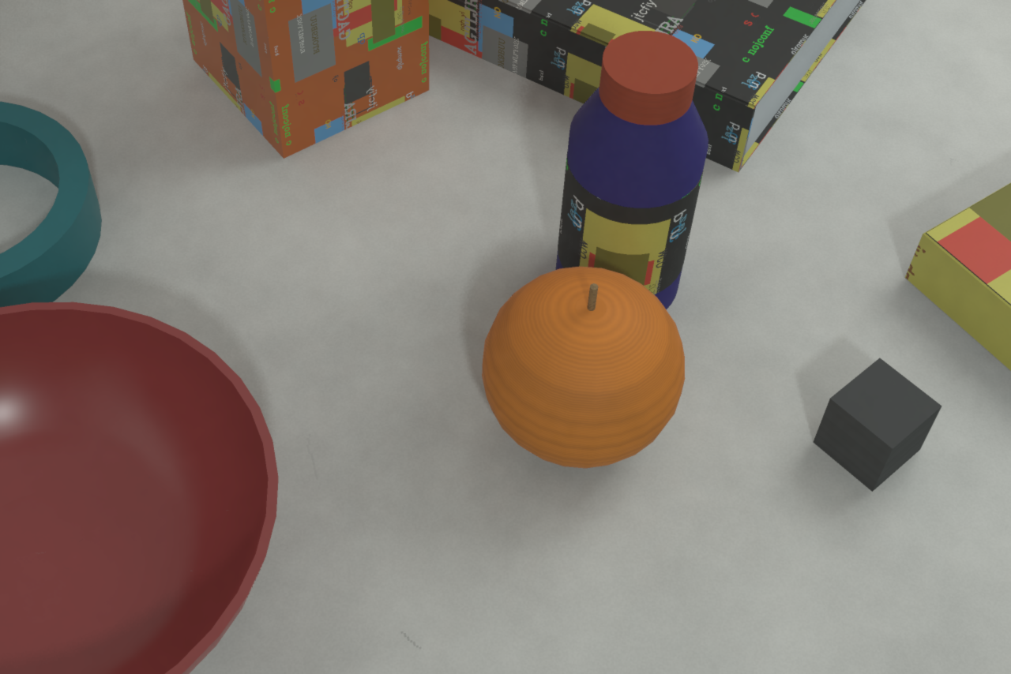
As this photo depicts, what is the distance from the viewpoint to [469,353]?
0.48 meters

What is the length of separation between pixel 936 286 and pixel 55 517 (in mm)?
317

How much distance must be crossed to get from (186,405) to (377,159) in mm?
150

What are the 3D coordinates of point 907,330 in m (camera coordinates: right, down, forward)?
(0.147, -0.002, 0.497)

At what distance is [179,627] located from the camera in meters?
0.40

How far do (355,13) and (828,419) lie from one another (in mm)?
228

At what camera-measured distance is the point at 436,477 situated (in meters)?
0.45

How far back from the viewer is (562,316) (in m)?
0.42

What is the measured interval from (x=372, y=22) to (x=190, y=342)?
160 mm

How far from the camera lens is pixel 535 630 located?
16.44 inches

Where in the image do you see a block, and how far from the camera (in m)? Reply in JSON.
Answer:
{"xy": [876, 424], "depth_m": 0.438}

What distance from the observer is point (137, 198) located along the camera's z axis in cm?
52.3

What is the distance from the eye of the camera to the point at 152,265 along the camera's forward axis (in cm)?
50.2

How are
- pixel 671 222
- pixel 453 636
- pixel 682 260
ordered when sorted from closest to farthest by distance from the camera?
pixel 453 636 → pixel 671 222 → pixel 682 260

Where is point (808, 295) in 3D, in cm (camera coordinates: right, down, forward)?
(11.2, -1.5, 50.5)

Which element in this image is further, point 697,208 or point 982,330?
point 697,208

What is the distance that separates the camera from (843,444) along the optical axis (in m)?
0.45

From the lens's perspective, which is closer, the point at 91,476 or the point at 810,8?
the point at 91,476
